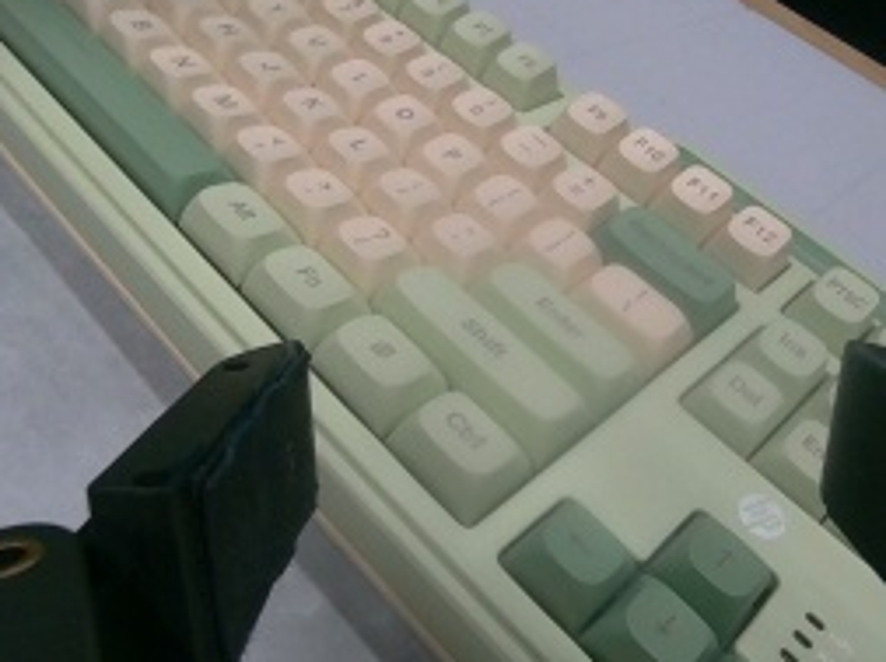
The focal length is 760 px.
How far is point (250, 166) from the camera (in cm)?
17.5
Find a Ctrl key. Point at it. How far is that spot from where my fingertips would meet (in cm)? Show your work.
Where the fingertips would meet: pixel (570, 412), depth ≈ 11.2 cm
Ctrl key: pixel (453, 446), depth ≈ 13.8 cm
Forward = object depth − fingertip depth = 13.8 − 11.2 = 2.6 cm
Right of the fingertips ≈ -1.9 cm
Down from the fingertips ≈ 0.8 cm
Total distance = √(forward² + right² + down²) = √(2.6² + (-1.9)² + 0.8²) = 3.3 cm
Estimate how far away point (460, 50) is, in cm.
22.6
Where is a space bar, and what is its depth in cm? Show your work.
Position in the image: (159, 148)
Opposite edges: (53, 95), (104, 47)
Apparent span = √((104 − 53)² + (95 − 47)²) = 70 px
Real span ≈ 1.7 cm
Depth = focal length × real span ÷ apparent span = 760 × 1.7 ÷ 70 = 18.5 cm
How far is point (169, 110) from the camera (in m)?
0.18
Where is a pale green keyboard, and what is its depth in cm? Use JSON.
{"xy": [327, 166], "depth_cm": 18.5}
